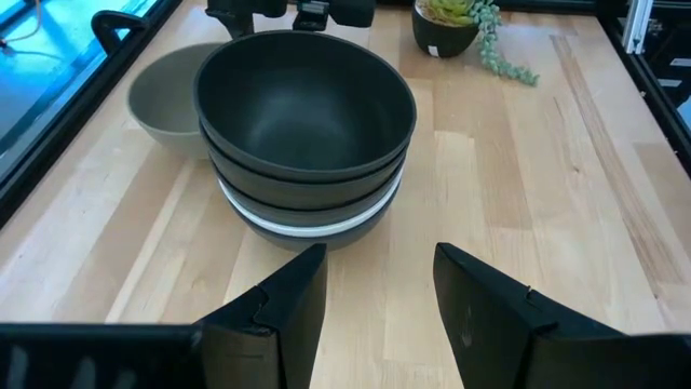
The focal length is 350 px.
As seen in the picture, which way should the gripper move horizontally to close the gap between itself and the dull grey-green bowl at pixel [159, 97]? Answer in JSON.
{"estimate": "left"}
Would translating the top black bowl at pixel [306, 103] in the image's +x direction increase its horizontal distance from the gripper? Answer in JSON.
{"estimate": false}
